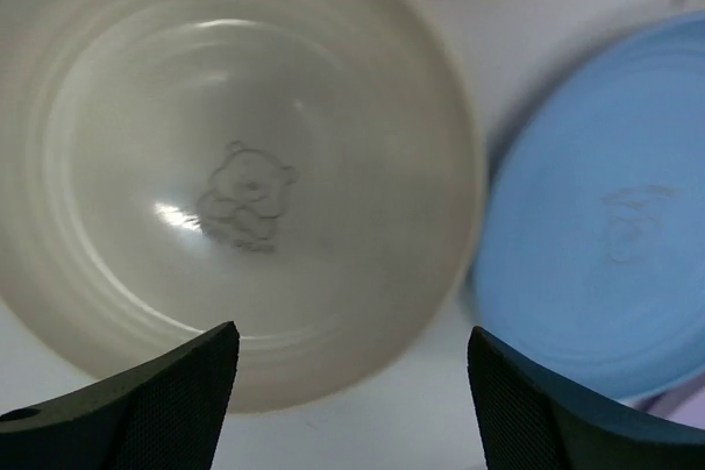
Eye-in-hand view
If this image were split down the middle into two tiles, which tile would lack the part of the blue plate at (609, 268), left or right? left
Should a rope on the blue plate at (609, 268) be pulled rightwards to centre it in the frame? no
